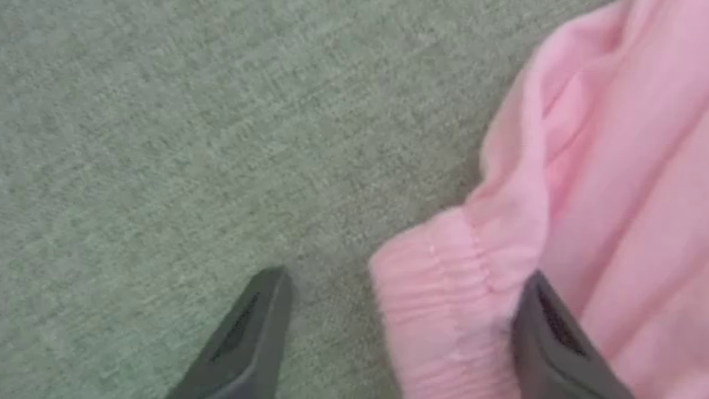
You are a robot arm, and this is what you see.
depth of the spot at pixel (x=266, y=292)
3.7 in

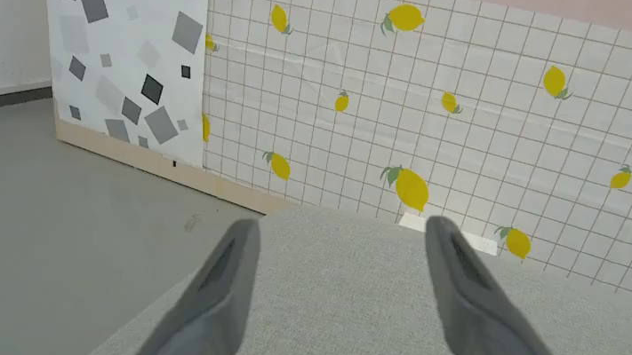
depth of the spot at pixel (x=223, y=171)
47.4 in

